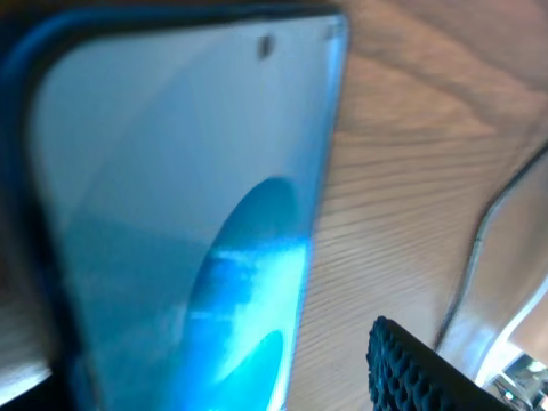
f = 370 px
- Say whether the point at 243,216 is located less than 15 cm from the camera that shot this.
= yes
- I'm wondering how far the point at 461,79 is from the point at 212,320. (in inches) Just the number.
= 4.6
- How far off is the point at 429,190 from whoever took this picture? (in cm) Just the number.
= 15.6
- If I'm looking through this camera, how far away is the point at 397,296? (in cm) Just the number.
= 19.1
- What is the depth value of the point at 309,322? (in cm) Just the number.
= 14.7
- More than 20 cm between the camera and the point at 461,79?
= no
